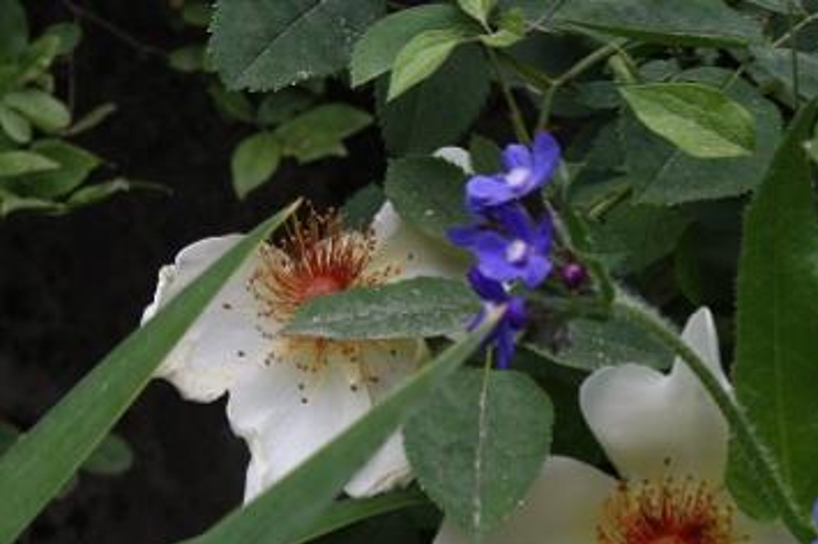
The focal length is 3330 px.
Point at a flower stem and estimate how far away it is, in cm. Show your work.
Location: (726, 409)
Endpoints: (620, 286), (812, 538)
Apparent size = sqrt((812 - 620)^2 + (538 - 286)^2) = 317 px
Physical size ≈ 4.7 cm
Depth = focal length * physical size / apparent size = 3330 * 4.7 / 317 = 49.4 cm
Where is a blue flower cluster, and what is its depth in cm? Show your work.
Location: (510, 236)
Endpoints: (498, 365), (519, 144)
Apparent size = sqrt((519 - 498)^2 + (365 - 144)^2) = 222 px
Physical size ≈ 3.3 cm
Depth = focal length * physical size / apparent size = 3330 * 3.3 / 222 = 49.5 cm
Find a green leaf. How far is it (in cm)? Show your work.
Location: (793, 335)
Endpoints: (798, 118), (816, 496)
Apparent size = sqrt((816 - 798)^2 + (496 - 118)^2) = 378 px
Physical size ≈ 5.8 cm
Depth = focal length * physical size / apparent size = 3330 * 5.8 / 378 = 51.1 cm
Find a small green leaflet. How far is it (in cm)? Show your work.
Location: (390, 312)
Endpoints: (286, 328), (480, 303)
Apparent size = sqrt((480 - 286)^2 + (328 - 303)^2) = 196 px
Physical size ≈ 3.2 cm
Depth = focal length * physical size / apparent size = 3330 * 3.2 / 196 = 54.4 cm
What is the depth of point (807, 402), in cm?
50.9
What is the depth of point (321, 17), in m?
0.598
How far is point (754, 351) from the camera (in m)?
0.509
